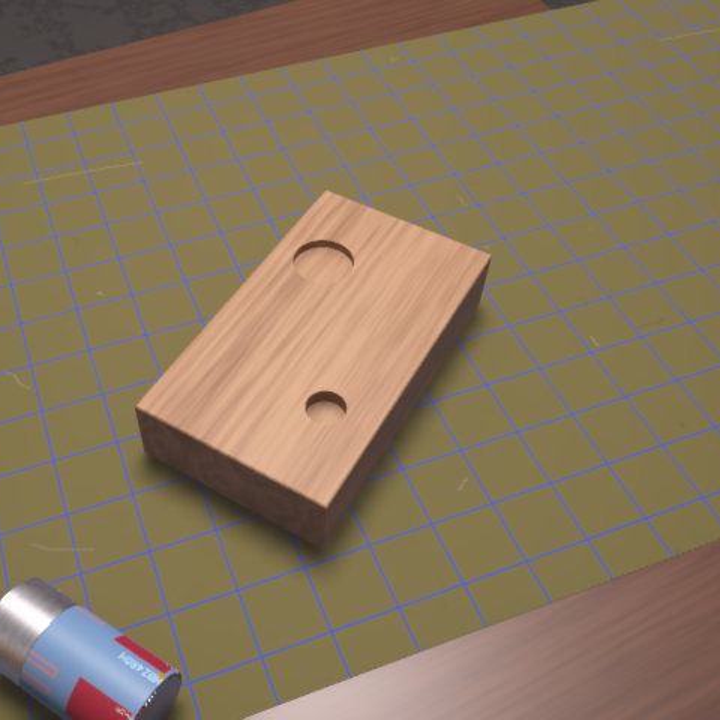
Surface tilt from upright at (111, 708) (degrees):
62°
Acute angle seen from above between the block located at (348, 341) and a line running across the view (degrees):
62°
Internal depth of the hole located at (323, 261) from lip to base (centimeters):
0.4 cm
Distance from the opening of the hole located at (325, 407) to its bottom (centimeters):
0.6 cm
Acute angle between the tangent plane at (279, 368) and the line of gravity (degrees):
90°
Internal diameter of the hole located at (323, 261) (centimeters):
2.2 cm
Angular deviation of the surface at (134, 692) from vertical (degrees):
90°
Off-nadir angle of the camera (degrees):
39°
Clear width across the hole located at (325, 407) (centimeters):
1.3 cm
